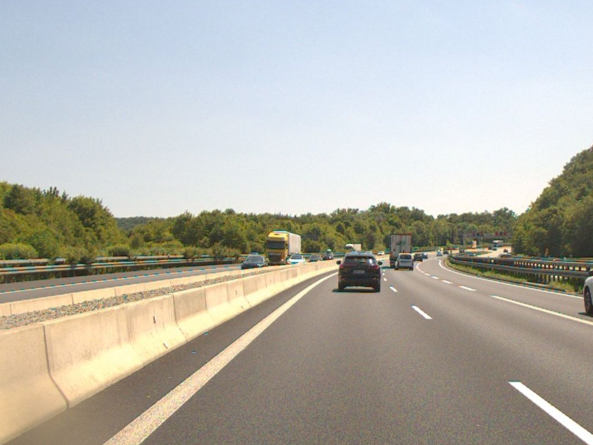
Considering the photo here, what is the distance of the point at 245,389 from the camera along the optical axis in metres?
10.9

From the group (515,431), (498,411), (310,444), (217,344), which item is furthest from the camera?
(217,344)

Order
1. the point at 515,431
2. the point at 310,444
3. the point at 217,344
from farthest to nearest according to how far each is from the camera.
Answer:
the point at 217,344 > the point at 515,431 > the point at 310,444

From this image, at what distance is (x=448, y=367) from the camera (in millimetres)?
13084

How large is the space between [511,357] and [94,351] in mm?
6550

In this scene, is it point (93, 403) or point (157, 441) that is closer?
point (157, 441)

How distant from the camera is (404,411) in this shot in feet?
30.6

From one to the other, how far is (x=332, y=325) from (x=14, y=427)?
13143 mm

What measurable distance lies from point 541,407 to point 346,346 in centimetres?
671

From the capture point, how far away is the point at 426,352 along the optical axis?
15278mm

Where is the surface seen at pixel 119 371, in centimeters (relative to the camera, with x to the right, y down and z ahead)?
(-212, 170, 1147)

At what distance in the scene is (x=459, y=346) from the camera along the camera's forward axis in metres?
16.1

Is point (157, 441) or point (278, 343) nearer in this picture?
point (157, 441)

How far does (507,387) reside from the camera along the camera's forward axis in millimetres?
10926

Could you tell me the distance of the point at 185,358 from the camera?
14.4m

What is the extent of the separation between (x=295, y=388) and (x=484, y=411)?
257 cm

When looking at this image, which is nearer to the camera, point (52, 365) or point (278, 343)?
point (52, 365)

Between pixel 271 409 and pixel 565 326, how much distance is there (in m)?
13.0

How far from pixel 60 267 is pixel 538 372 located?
169ft

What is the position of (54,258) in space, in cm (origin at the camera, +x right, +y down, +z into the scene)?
(-1495, 219, 5987)

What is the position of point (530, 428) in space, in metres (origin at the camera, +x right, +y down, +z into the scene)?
(2.12, 1.78, 8.37)

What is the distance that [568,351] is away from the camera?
50.3ft

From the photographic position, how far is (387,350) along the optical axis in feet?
50.5
